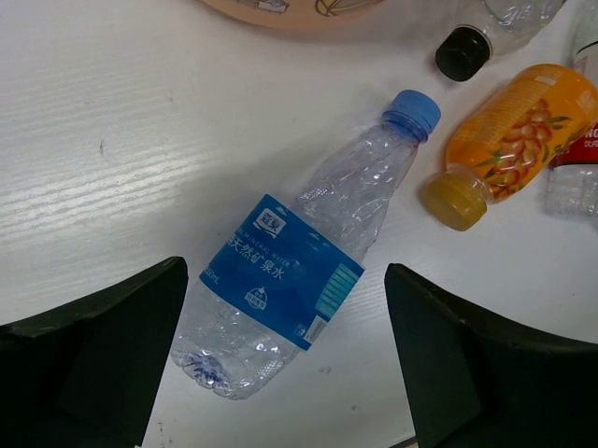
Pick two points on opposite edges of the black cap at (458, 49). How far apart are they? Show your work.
True size ≈ 2.9 cm
Edges: (446, 39), (480, 68)
Size in pixels = √((480 - 446)² + (68 - 39)²) = 45 px
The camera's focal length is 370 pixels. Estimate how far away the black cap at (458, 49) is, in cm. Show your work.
Depth = focal length × true size / size in pixels = 370 × 2.9 / 45 = 23.8 cm
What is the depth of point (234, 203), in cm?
23.7
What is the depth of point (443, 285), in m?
0.282
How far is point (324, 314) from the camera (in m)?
0.221
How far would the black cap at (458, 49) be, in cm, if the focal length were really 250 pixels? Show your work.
Depth = focal length × true size / size in pixels = 250 × 2.9 / 45 = 16.1 cm
